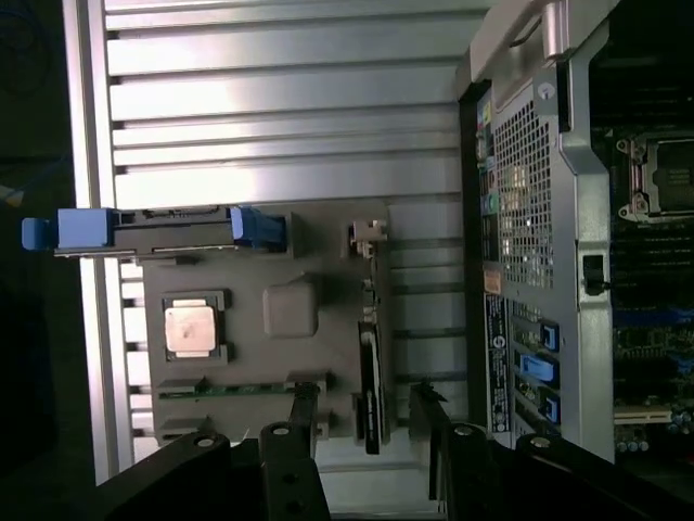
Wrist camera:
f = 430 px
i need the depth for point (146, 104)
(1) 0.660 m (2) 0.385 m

2

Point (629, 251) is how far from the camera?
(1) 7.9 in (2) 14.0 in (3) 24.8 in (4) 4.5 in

2

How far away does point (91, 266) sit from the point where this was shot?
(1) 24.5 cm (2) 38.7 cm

2

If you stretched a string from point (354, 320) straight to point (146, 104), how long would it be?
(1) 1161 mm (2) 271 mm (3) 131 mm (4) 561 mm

2

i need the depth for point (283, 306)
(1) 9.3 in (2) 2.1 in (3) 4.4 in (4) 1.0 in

1

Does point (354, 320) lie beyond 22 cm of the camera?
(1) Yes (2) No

1

